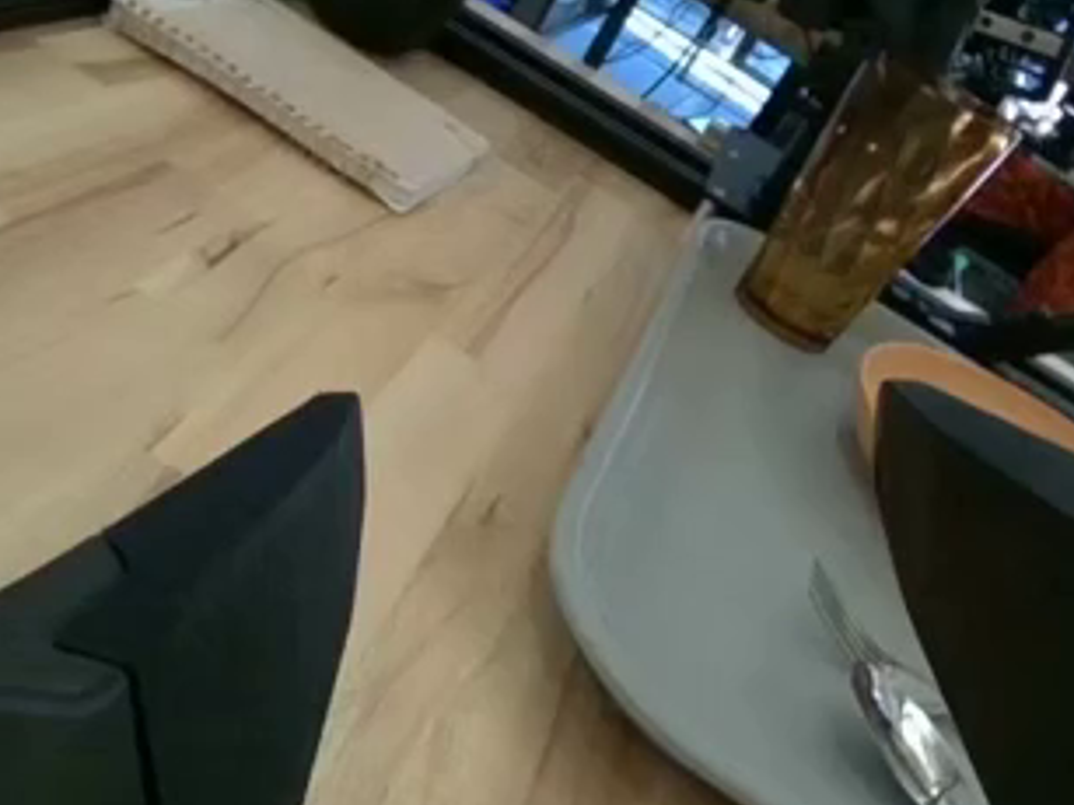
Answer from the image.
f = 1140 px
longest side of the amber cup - 16.5 cm
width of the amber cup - 7.4 cm
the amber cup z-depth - 58.7 cm
